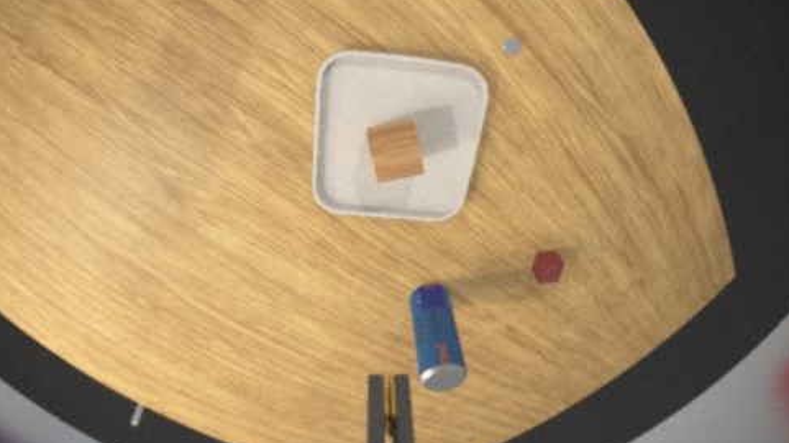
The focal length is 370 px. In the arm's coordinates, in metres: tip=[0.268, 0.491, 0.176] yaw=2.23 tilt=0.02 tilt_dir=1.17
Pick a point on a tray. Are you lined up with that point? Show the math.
Tray: at (384, 99)
Spot straight below the gripper: (372, 148)
Error right in the picture: about 0.012 m
Error up in the picture: about 0.036 m
Picture right, in the arm's axes = (cos(yaw), sin(yaw)) = (cos(2.23), sin(2.23)) = (-0.612, 0.790)
Picture up, in the arm's axes = (-sin(yaw), cos(yaw)) = (-0.790, -0.612)
Move = error right * picture right + error up * picture up = 0.012 * (-0.612, 0.790) + 0.036 * (-0.790, -0.612) = (-0.036, -0.013) m
Goal = tip + move = (0.268, 0.491) + (-0.036, -0.013) = (0.232, 0.478) m
Length of the move = sqrt((-0.036)^2 + (-0.013)^2) = 0.038 m
Lined up (within 0.02 m)? 0.038 >= 0.02, so no
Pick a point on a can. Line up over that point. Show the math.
Can: at (437, 338)
Spot straight below the gripper: (372, 148)
Error right in the picture: about 0.075 m
Error up in the picture: about -0.195 m
Picture right, in the arm's axes = (cos(yaw), sin(yaw)) = (cos(2.23), sin(2.23)) = (-0.612, 0.790)
Picture up, in the arm's axes = (-sin(yaw), cos(yaw)) = (-0.790, -0.612)
Move = error right * picture right + error up * picture up = 0.075 * (-0.612, 0.790) + (-0.195) * (-0.790, -0.612) = (0.108, 0.179) m
Goal = tip + move = (0.268, 0.491) + (0.108, 0.179) = (0.376, 0.670) m
Length of the move = sqrt(0.108^2 + 0.179^2) = 0.209 m
Lined up before the move (within 0.02 m)? 0.209 >= 0.02, so no
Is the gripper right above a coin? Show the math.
Coin: at (512, 46)
Spot straight below the gripper: (372, 148)
Error right in the picture: about 0.132 m
Error up in the picture: about 0.097 m
Picture right, in the arm's axes = (cos(yaw), sin(yaw)) = (cos(2.23), sin(2.23)) = (-0.612, 0.790)
Picture up, in the arm's axes = (-sin(yaw), cos(yaw)) = (-0.790, -0.612)
Move = error right * picture right + error up * picture up = 0.132 * (-0.612, 0.790) + 0.097 * (-0.790, -0.612) = (-0.157, 0.045) m
Goal = tip + move = (0.268, 0.491) + (-0.157, 0.045) = (0.111, 0.536) m
Length of the move = sqrt((-0.157)^2 + 0.045^2) = 0.163 m
Lined up (within 0.02 m)? 0.163 >= 0.02, so no
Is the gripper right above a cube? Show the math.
Cube: at (547, 266)
Spot straight below the gripper: (372, 148)
Error right in the picture: about 0.221 m
Error up in the picture: about -0.147 m
Picture right, in the arm's axes = (cos(yaw), sin(yaw)) = (cos(2.23), sin(2.23)) = (-0.612, 0.790)
Picture up, in the arm's axes = (-sin(yaw), cos(yaw)) = (-0.790, -0.612)
Move = error right * picture right + error up * picture up = 0.221 * (-0.612, 0.790) + (-0.147) * (-0.790, -0.612) = (-0.019, 0.265) m
Goal = tip + move = (0.268, 0.491) + (-0.019, 0.265) = (0.249, 0.756) m
Length of the move = sqrt((-0.019)^2 + 0.265^2) = 0.266 m
Lined up (within 0.02 m)? 0.266 >= 0.02, so no
